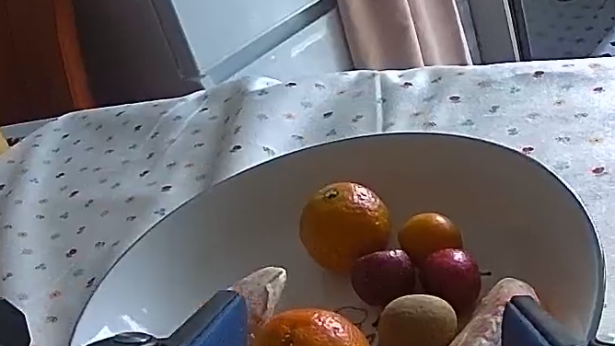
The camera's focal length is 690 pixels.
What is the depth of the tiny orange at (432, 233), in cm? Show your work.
Actual size ≈ 2.4 cm
Endpoints: (399, 245), (455, 225)
Size in the image = sqrt((455 - 399)^2 + (245 - 225)^2) = 59 px
Depth = focal length * actual size / size in the image = 690 * 2.4 / 59 = 28.1 cm
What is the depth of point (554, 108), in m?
0.384
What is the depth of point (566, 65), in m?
0.423
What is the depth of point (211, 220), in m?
0.316
